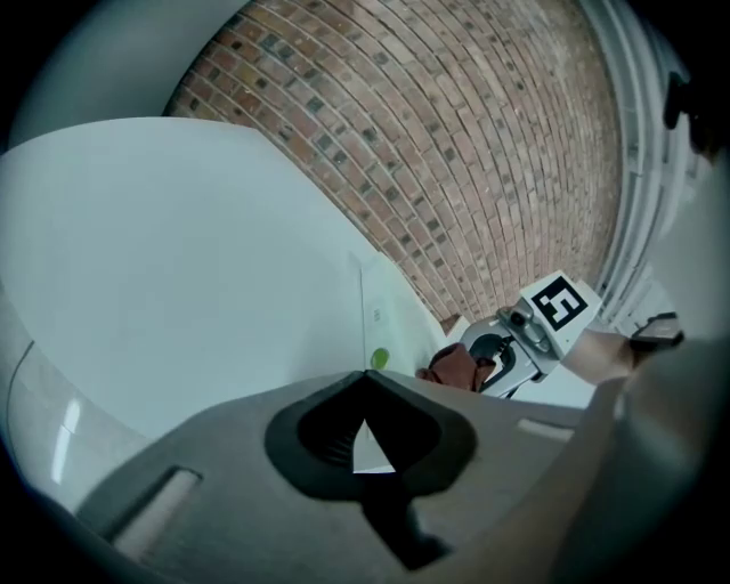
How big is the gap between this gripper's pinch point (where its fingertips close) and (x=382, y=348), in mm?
103

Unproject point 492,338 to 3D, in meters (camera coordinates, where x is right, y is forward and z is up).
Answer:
(0.167, 0.189, -0.065)

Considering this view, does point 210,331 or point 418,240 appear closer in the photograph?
point 210,331

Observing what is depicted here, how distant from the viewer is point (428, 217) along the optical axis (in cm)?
59.2

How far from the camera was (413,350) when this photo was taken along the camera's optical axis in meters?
0.219

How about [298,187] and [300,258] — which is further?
[298,187]

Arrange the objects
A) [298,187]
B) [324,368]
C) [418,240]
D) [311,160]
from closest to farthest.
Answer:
[324,368] → [298,187] → [311,160] → [418,240]

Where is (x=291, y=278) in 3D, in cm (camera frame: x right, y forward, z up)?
(-8.8, 20.1, 1.1)

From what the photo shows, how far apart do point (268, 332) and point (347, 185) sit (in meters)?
0.524

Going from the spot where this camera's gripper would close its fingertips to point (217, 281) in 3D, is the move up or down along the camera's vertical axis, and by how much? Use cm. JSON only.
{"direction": "up", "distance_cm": 5.9}

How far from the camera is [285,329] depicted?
156mm

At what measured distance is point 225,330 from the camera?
0.108 metres

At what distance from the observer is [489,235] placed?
64.6 centimetres

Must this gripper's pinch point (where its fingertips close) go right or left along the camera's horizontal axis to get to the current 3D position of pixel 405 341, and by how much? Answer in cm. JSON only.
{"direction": "right", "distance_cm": 4.6}

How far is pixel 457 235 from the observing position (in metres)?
0.645

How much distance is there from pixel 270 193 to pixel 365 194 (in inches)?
13.75

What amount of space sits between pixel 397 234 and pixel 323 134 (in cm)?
42.0

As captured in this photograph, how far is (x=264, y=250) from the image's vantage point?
186 millimetres

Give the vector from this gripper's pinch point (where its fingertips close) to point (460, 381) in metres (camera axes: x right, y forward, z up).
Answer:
(0.089, 0.038, -0.041)

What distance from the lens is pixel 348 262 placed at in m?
0.373

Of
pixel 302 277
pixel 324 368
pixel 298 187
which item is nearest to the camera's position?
pixel 324 368

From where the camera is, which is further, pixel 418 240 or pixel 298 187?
pixel 418 240

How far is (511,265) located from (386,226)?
74.0cm

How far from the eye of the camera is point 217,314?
10.8 centimetres

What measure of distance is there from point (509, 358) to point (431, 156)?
1.924 ft

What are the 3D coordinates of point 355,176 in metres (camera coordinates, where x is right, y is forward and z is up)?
(-0.026, 0.491, 0.354)

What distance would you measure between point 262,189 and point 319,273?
17.7 cm
